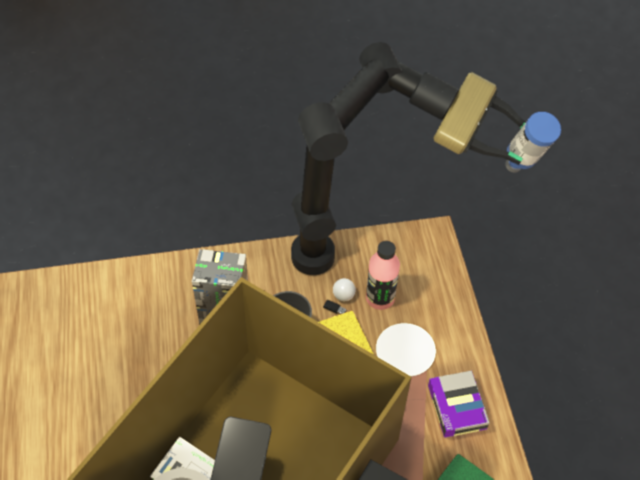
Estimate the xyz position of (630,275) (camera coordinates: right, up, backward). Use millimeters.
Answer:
(884, -101, -2645)

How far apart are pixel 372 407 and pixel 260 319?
22.2 cm

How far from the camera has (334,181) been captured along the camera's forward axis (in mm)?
2828

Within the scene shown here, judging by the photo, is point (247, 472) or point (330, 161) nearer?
point (247, 472)

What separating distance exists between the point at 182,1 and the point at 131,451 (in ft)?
7.461

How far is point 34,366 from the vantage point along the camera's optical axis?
1561 millimetres

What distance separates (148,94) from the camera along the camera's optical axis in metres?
3.028

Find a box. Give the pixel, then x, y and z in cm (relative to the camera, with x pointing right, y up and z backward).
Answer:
(458, 404), at (22.4, -26.6, -150.3)

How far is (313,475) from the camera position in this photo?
1454mm

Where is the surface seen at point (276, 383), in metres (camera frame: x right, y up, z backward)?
(-0.072, -0.239, -1.546)

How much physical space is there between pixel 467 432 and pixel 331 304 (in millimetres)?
321

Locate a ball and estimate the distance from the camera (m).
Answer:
(344, 289), 1.616 m

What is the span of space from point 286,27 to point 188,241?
95.3 centimetres

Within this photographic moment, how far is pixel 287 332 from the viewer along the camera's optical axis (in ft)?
4.715

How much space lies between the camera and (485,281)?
2.625m

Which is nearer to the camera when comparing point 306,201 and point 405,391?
point 405,391

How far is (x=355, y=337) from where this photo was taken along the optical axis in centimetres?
157.4

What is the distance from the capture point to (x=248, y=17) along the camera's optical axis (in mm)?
3252
